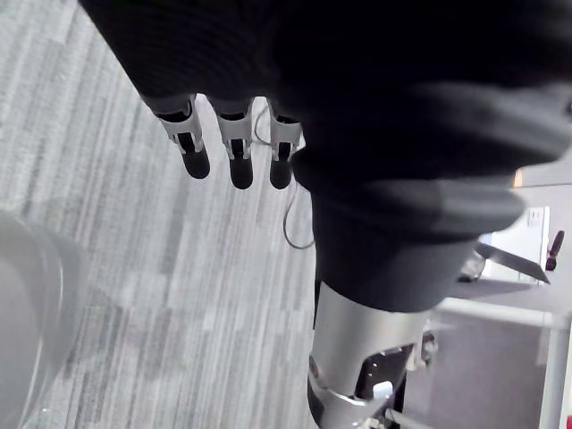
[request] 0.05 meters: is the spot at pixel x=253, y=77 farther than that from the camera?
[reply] yes
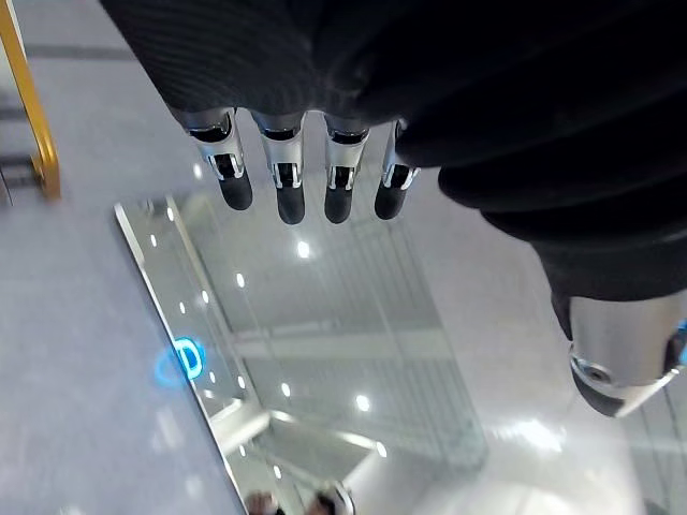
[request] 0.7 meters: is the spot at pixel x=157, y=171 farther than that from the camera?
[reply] no
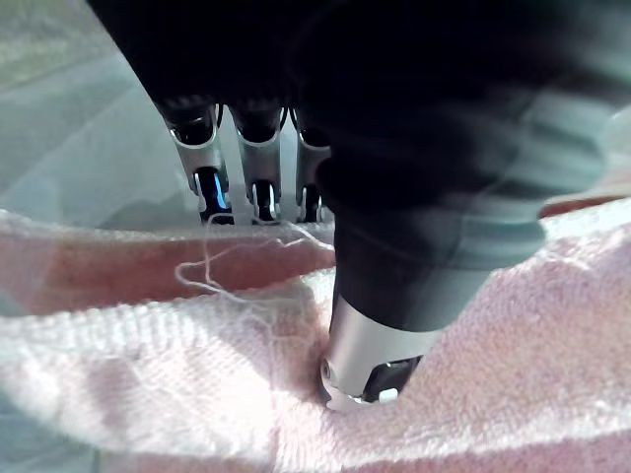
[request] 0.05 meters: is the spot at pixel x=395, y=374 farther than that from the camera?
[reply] yes
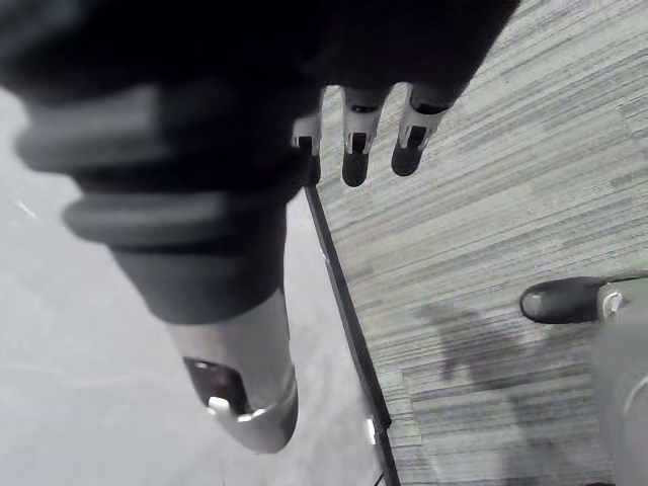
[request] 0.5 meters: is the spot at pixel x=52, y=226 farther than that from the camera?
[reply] no
